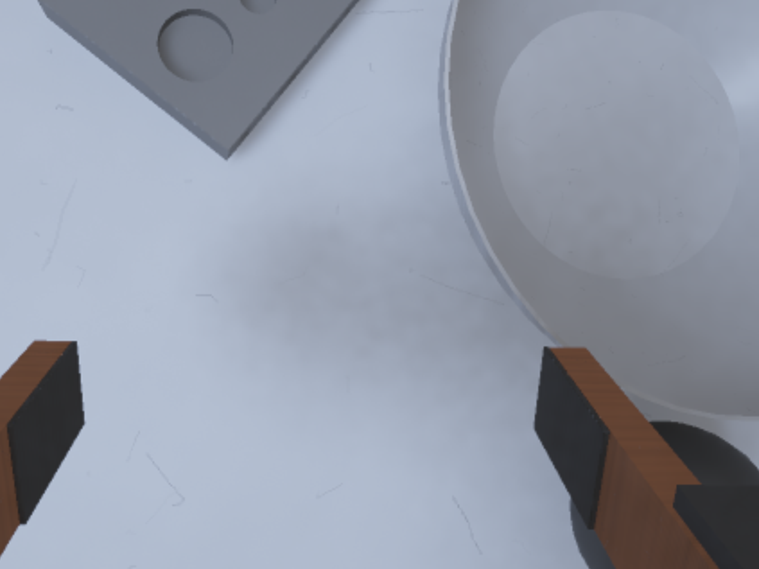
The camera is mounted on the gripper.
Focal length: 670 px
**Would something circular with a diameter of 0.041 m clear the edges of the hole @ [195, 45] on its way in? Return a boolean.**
False

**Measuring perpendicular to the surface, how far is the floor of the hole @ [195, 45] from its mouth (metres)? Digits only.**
0.006

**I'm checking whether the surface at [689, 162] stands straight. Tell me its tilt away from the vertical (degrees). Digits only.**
90

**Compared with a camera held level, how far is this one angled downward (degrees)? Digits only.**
75

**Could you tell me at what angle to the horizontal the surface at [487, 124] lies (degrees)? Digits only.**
40

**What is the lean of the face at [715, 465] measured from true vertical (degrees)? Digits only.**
41

